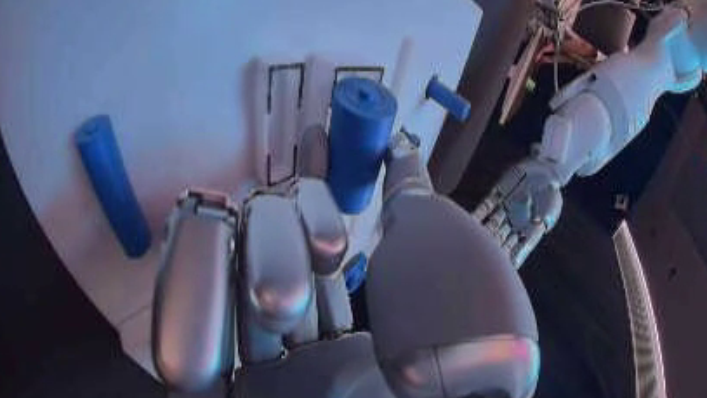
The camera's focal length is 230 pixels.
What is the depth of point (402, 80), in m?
0.18
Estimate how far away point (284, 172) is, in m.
0.13
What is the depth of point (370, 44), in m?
0.14
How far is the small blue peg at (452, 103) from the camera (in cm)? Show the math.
Physical size ~ 4.5 cm
Endpoints: (428, 84), (468, 115)
Size in the image = sqrt((468 - 428)**2 + (115 - 84)**2) = 51 px
Distance = focal length * physical size / size in the image = 230 * 4.5 / 51 = 20.3 cm
